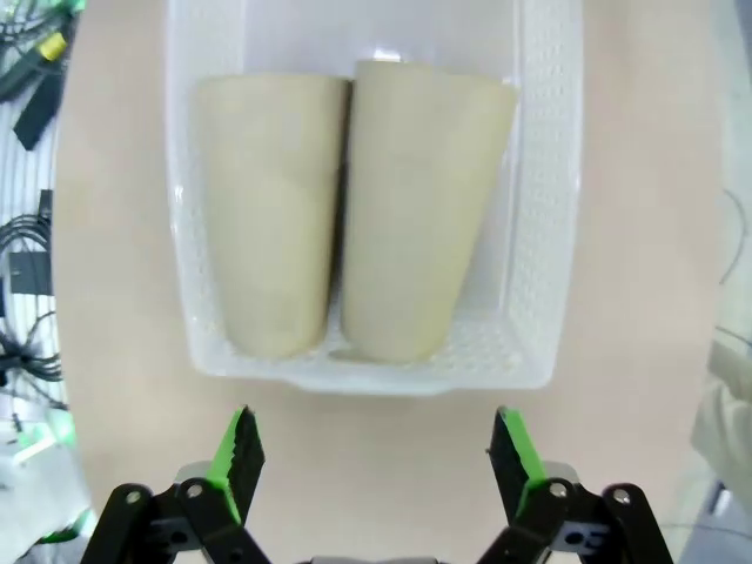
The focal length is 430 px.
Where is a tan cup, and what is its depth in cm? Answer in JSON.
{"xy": [429, 132], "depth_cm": 17.7}
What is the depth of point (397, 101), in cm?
17.3
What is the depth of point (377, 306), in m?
0.229
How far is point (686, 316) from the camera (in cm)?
29.1
